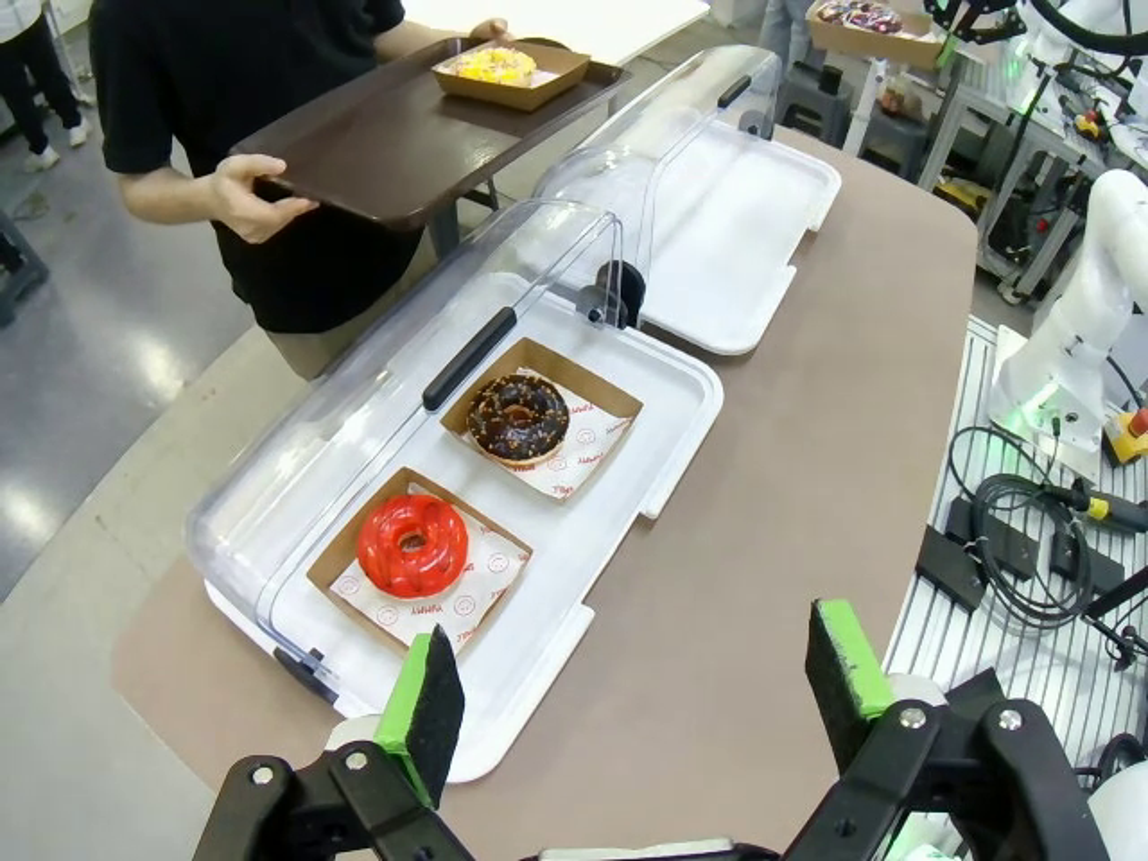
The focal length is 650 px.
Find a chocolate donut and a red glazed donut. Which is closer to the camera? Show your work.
Chocolate donut: pixel (521, 417), depth ≈ 59.5 cm
Red glazed donut: pixel (413, 539), depth ≈ 52.1 cm
Comparison: 52.1 < 59.5
Closer to the camera: red glazed donut
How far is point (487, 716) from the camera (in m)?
0.460
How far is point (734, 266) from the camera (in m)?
0.754
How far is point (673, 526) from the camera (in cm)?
57.4
